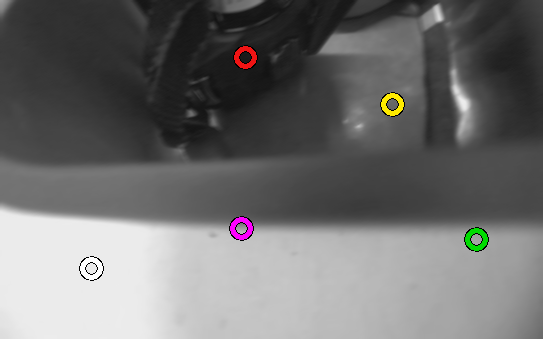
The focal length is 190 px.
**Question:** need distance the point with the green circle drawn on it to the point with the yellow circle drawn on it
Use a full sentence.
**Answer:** The distance of the point with the green circle drawn on it from the point with the yellow circle drawn on it is about 2.2in.

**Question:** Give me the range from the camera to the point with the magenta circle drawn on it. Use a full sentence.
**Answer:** The point with the magenta circle drawn on it lies at roughly 3.4in from the camera.

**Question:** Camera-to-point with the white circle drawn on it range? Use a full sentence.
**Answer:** The depth at the point with the white circle drawn on it is 3.7in.

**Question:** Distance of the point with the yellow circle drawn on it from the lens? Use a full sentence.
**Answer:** In this image, the depth of the point with the yellow circle drawn on it is roughly 3.3in.

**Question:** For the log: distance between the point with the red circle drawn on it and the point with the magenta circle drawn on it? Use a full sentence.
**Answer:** The Euclidean distance from the point with the red circle drawn on it to the point with the magenta circle drawn on it measures 2.7in.

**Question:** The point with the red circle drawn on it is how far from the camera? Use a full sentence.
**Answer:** The estimated depth of the point with the red circle drawn on it from the camera is 3.0in.

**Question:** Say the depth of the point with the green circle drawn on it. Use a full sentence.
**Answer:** In camera coordinates, the point with the green circle drawn on it has a depth of 2.6in.

